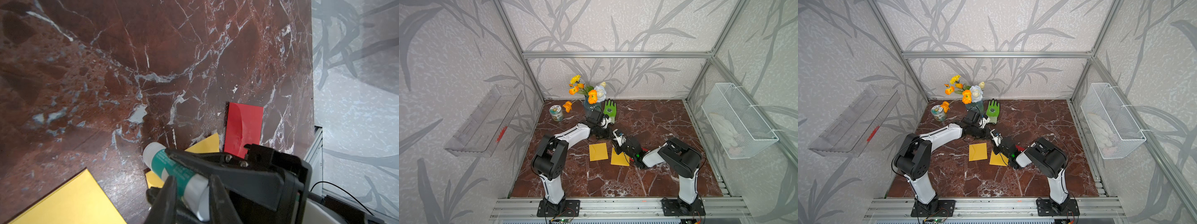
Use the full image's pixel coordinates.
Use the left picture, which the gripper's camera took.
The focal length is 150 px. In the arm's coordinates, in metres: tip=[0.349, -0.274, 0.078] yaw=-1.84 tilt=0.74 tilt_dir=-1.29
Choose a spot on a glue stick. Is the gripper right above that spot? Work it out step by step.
Glue stick: pixel (164, 165)
Spot straight below the gripper: (184, 176)
Error right in the picture ~ -0.001 m
Error up in the picture ~ -0.004 m
Picture right, in the arm's axes = (cos(yaw), sin(yaw)) = (cos(-1.84), sin(-1.84)) = (-0.266, -0.964)
Picture up, in the arm's axes = (-sin(yaw), cos(yaw)) = (0.964, -0.266)
Move = error right * picture right + error up * picture up = -0.001 * (-0.266, -0.964) + (-0.004) * (0.964, -0.266) = (-0.004, 0.002) m
Target = tip + move = (0.349, -0.274) + (-0.004, 0.002) = (0.345, -0.272) m
Distance to move = sqrt((-0.004)**2 + 0.002**2) = 0.004 m
Lined up (within 0.02 m)? 0.004 < 0.02, so yes
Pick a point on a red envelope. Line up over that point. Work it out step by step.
Red envelope: pixel (244, 124)
Spot straight below the gripper: (184, 176)
Error right in the picture ~ 0.173 m
Error up in the picture ~ -0.011 m (as if seen from straight overhead; perspective puts the point's pixel above the landing spot)
Picture right, in the arm's axes = (cos(yaw), sin(yaw)) = (cos(-1.84), sin(-1.84)) = (-0.266, -0.964)
Picture up, in the arm's axes = (-sin(yaw), cos(yaw)) = (0.964, -0.266)
Move = error right * picture right + error up * picture up = 0.173 * (-0.266, -0.964) + (-0.011) * (0.964, -0.266) = (-0.057, -0.164) m
Target = tip + move = (0.349, -0.274) + (-0.057, -0.164) = (0.292, -0.438) m
Distance to move = sqrt((-0.057)**2 + (-0.164)**2) = 0.174 m
Lined up to begin with (within 0.02 m)? 0.174 >= 0.02, so no
